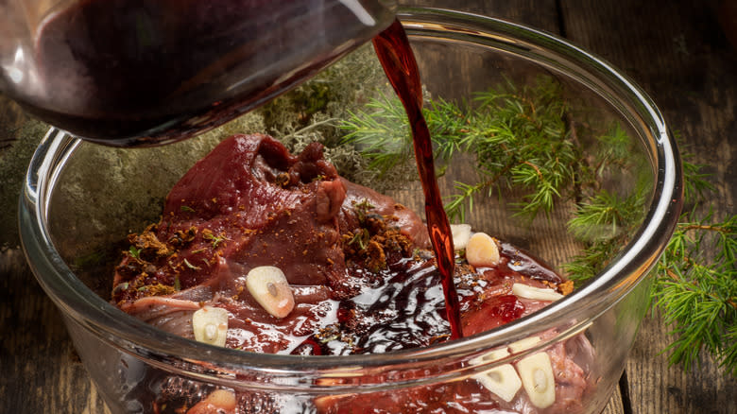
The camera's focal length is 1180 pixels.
How wide is the sliced garlic clove @ (538, 379) where the fingers would close on it? I need it in centimetres. Roughly is fine. 1
